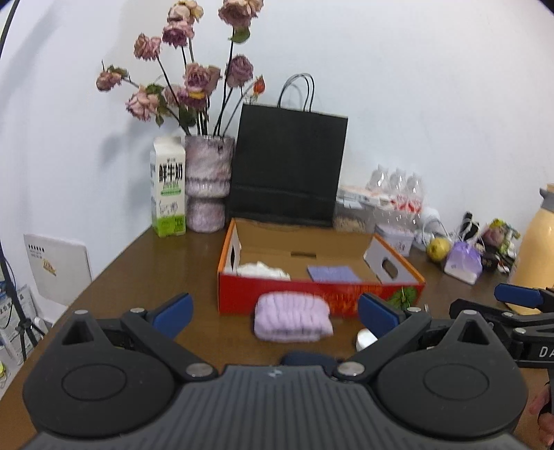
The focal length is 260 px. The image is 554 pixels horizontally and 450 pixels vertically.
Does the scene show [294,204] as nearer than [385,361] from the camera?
No

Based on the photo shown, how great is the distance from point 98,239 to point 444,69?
1313 millimetres

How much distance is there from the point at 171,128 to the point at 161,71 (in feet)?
0.593

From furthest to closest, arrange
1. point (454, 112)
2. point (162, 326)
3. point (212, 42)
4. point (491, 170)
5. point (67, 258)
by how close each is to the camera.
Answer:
point (67, 258), point (491, 170), point (454, 112), point (212, 42), point (162, 326)

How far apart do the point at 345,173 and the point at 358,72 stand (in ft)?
1.011

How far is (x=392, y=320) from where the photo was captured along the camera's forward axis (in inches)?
3.93

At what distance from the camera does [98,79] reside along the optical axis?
40.7 cm

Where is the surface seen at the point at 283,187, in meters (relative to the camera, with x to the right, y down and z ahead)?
(0.019, -0.102, 0.610)

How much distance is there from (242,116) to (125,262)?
1.342ft

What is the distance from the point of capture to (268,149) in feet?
1.907

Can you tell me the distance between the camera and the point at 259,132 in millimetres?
569

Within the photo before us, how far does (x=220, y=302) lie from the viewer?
13.73 inches

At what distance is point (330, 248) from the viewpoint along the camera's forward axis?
57.8 centimetres

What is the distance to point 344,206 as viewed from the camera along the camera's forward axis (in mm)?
627

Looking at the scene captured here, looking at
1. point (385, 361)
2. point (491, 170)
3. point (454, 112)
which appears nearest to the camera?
point (385, 361)

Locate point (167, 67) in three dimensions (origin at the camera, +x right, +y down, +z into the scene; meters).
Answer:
(-0.312, -0.469, 0.584)

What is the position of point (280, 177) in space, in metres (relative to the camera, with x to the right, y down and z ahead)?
(0.012, -0.125, 0.603)

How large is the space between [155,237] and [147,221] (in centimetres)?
20.9

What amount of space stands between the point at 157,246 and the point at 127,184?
1.035ft

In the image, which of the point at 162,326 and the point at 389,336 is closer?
the point at 389,336

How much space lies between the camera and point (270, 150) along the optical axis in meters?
0.582

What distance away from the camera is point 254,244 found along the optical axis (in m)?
0.564

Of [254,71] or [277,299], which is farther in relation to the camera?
[254,71]
